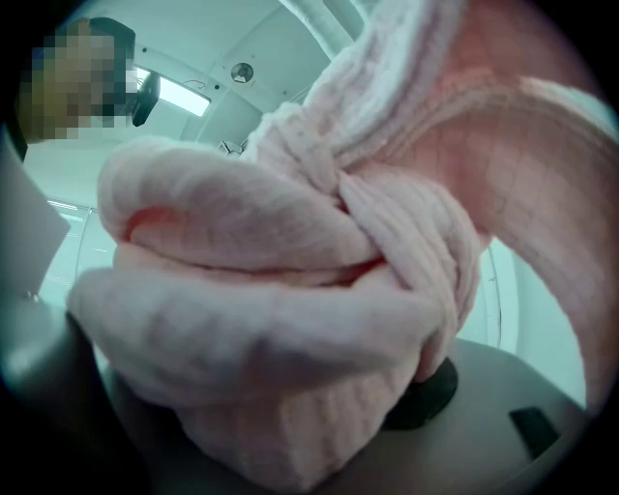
Operator: In this picture, how far from the camera is the spot at 226,351? A rough figure will do.
Robot: 7 centimeters
Operator: What is the depth value of the spot at 312,365? A rough figure will do.
Robot: 7 centimeters
Operator: How far away from the viewer does the spot at 210,143 sit? A rough figure will do.
Robot: 142 centimeters
Operator: distance from the spot at 312,365 to the spot at 226,351? A rough figure will do.
Robot: 5 centimeters
